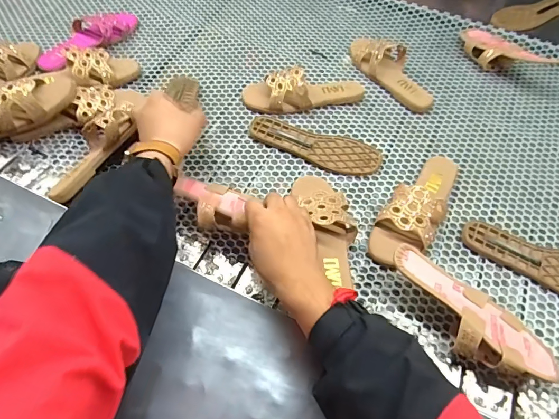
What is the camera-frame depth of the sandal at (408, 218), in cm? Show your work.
Edge pixels: (442, 156), (385, 266)
Real size across the view ≈ 20.0 cm
Apparent size = sqrt((442 - 385)^2 + (266 - 156)^2) = 124 px
Focal length ≈ 380 px
Distance = focal length * real size / apparent size = 380 * 20.0 / 124 = 61.3 cm
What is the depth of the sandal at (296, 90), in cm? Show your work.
Edge pixels: (243, 102), (360, 83)
Real size across the view ≈ 23.5 cm
Apparent size = sqrt((360 - 243)^2 + (102 - 83)^2) = 119 px
Distance = focal length * real size / apparent size = 380 * 23.5 / 119 = 75.0 cm
